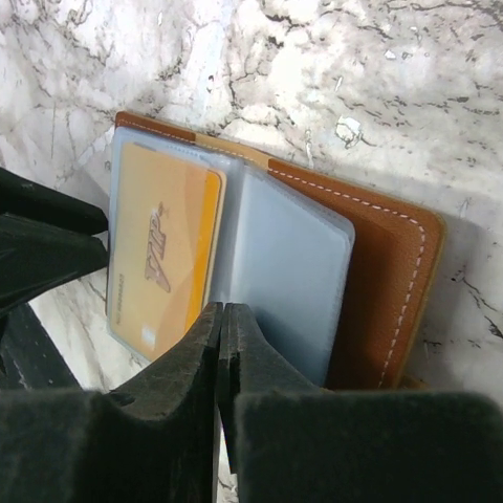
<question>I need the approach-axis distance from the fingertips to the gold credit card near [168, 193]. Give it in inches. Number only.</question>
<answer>1.6</answer>
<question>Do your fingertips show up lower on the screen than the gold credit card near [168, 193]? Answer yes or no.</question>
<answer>yes</answer>
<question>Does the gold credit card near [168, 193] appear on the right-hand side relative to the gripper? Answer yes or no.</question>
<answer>no</answer>
